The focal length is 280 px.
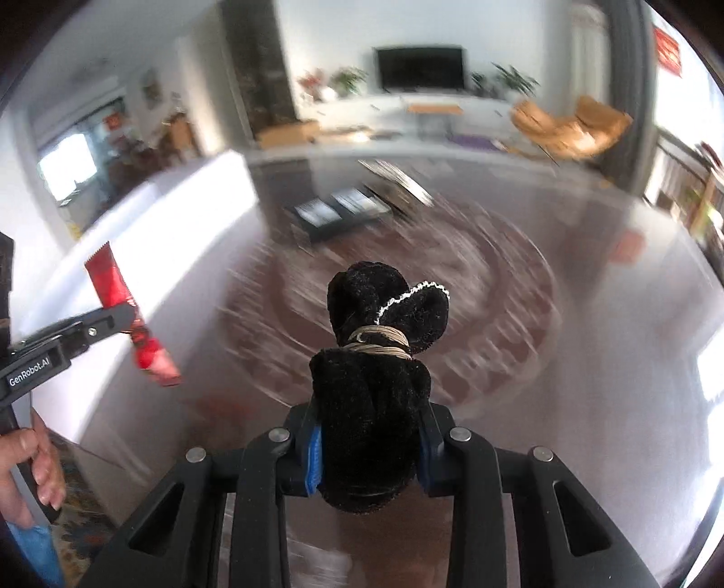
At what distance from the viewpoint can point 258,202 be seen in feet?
1.42

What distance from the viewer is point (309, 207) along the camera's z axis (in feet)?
1.00

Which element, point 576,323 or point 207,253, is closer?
point 576,323

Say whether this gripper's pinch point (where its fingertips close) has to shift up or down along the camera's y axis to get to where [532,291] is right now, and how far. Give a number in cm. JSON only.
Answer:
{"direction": "up", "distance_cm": 5.4}

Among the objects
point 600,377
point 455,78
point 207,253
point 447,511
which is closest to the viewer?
point 447,511

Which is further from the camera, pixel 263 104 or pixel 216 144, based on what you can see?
pixel 216 144

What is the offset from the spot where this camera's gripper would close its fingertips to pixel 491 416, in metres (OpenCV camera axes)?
(0.082, 0.033, 0.034)

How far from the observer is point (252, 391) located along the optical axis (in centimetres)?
19.9

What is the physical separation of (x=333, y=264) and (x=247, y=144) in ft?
12.42

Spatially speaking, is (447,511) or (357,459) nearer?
(357,459)

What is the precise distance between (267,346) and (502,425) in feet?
0.63

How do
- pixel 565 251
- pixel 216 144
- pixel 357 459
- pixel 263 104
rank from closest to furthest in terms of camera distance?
pixel 357 459, pixel 565 251, pixel 263 104, pixel 216 144

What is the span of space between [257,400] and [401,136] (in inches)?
105.87

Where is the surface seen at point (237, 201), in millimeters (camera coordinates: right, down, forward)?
(-218, -186, 415)

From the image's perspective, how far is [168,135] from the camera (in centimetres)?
263.8

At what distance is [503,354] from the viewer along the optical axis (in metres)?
0.19

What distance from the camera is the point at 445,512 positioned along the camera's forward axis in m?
0.13

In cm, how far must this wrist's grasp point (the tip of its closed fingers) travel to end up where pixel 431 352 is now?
8.7

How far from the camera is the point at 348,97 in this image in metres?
2.29

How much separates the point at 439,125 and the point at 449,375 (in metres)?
2.75

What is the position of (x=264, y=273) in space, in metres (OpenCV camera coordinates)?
(-0.111, -0.041, 0.292)

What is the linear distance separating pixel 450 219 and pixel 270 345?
0.813ft

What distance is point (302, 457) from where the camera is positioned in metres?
0.07

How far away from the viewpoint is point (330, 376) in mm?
95

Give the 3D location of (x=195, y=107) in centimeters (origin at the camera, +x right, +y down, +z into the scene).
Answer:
(-242.5, -289.3, 262.8)

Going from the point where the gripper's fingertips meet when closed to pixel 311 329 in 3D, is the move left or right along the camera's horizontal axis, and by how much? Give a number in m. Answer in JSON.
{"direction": "left", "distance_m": 0.047}

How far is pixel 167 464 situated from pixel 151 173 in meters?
4.66
